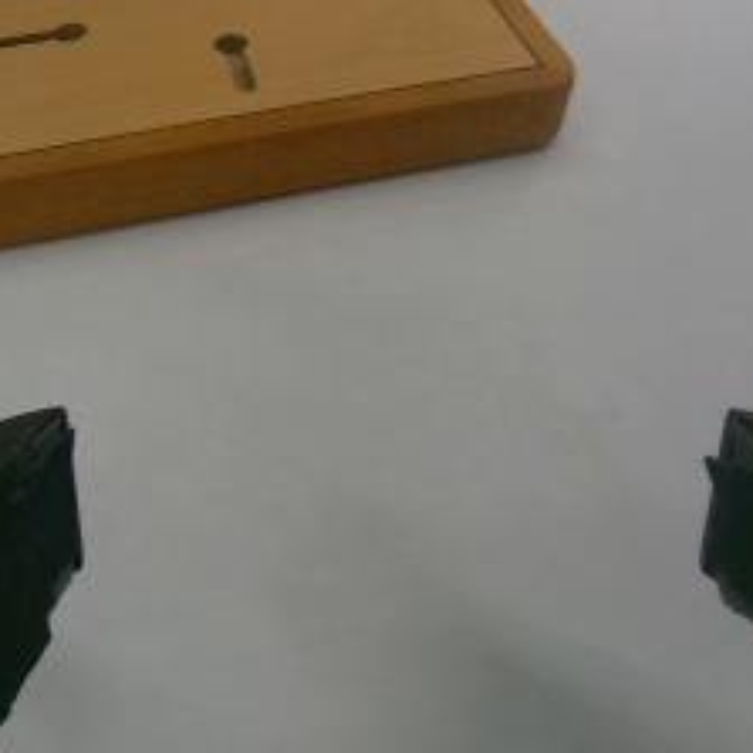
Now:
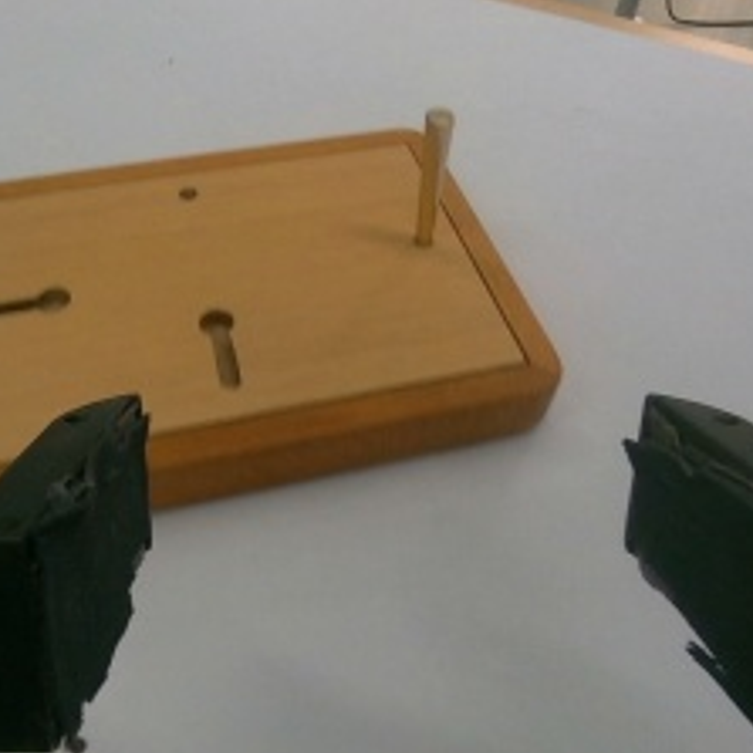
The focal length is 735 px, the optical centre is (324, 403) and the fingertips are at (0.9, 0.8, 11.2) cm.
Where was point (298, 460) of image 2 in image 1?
[315, 159]
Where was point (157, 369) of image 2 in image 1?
[173, 79]
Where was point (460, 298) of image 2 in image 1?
[472, 20]
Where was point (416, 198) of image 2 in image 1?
out of view
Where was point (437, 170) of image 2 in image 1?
out of view
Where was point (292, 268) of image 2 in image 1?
[305, 1]
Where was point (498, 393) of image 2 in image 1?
[510, 89]
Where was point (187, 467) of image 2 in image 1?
[205, 155]
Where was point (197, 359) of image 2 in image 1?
[213, 71]
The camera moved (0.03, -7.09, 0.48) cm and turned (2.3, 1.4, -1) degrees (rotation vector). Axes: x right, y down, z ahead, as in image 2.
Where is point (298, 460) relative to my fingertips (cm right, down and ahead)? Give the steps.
Same point in image 1: (315, 159)
Lens distortion: small
Corrected for the turn = (315, 159) rotated by (-2.3, -1.4, 1) degrees = (301, 191)
Disparity in y = 191 − 460 = -269 px
Pixels from centre = 191 − 403 = -212 px
Depth = (focal length × move down − pixels from centre × move ahead) ÷ disparity = (735 × (-7.09) − (-212) × 0.48) ÷ (-269) = (-5211.15 − (-101.76)) ÷ (-269) = -5109.39 ÷ (-269) = 19.0 cm
Right of the camera = (x − centre x) × depth ÷ focal length = (298 − 324) × 19.0 ÷ 735 = -0.7 cm
Down from the camera = (y − centre y) × depth ÷ focal length = (460 − 403) × 19.0 ÷ 735 = 1.5 cm
Offset = (right, down, depth) − fingertips = (-0.7, 1.5, 19.0) − (0.9, 0.8, 11.2) = (-1.6, 0.7, 7.8) cm
If I closed now, would that point be between the fingertips? no
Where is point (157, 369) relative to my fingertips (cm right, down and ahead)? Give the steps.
Same point in image 1: (173, 79)
Lens distortion: small
Corrected for the turn = (173, 79) rotated by (-2.3, -1.4, 1) degrees = (162, 109)
Disparity in y = 109 − 369 = -260 px
Pixels from centre = 109 − 403 = -294 px
Depth = (focal length × move down − pixels from centre × move ahead) ÷ disparity = (735 × (-7.09) − (-294) × 0.48) ÷ (-260) = (-5211.15 − (-141.12)) ÷ (-260) = -5070.03 ÷ (-260) = 19.5 cm
Right of the camera = (x − centre x) × depth ÷ focal length = (157 − 324) × 19.5 ÷ 735 = -4.4 cm
Down from the camera = (y − centre y) × depth ÷ focal length = (369 − 403) × 19.5 ÷ 735 = -0.9 cm
Offset = (right, down, depth) − fingertips = (-4.4, -0.9, 19.5) − (0.9, 0.8, 11.2) = (-5.3, -1.7, 8.3) cm
If I closed now, would that point be between the fingertips? no
